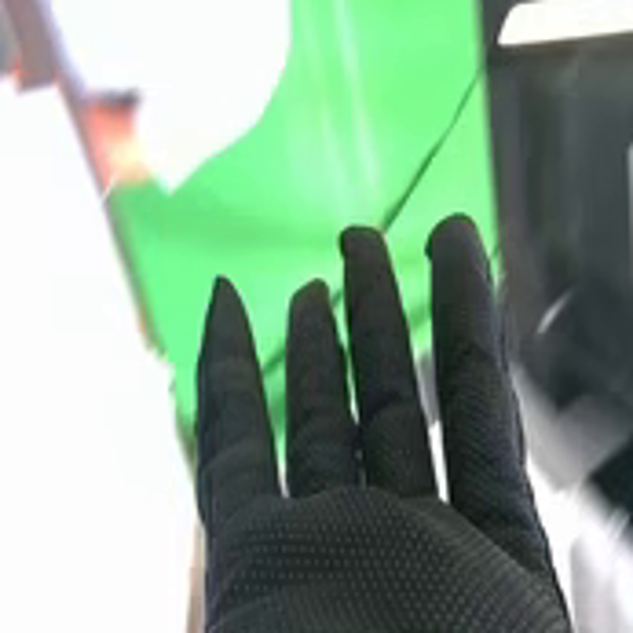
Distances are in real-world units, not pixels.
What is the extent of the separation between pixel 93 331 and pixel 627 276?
1995mm

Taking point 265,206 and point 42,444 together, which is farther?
point 265,206

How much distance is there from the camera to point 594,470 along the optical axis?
2458 mm

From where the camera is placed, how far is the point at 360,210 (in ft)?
4.60

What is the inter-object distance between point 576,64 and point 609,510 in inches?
60.57

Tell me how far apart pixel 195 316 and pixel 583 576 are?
2.52 meters

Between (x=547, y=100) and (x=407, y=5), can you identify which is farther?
(x=547, y=100)

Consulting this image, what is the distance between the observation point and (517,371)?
9.986 feet

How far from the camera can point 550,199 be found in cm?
196.4

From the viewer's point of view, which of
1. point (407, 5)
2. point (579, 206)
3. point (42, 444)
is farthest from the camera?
point (579, 206)

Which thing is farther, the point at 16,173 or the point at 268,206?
the point at 268,206

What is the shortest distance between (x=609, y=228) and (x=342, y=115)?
125.7 centimetres

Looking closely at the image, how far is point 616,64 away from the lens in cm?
153.9

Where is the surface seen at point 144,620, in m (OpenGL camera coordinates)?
(-0.131, -0.131, -0.323)

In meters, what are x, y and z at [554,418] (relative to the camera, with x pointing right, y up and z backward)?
(1.670, -0.405, -2.764)

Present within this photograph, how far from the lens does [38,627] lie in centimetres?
23.0

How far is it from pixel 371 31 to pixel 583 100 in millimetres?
1069

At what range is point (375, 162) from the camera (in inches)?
53.91

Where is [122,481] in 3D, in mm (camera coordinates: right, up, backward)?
(-155, -75, -342)

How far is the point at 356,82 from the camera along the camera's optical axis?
1295 millimetres

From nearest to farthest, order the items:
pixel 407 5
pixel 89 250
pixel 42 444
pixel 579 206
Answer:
pixel 42 444 < pixel 89 250 < pixel 407 5 < pixel 579 206

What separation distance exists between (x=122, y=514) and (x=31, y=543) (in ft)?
0.31

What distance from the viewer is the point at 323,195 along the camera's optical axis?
1367mm
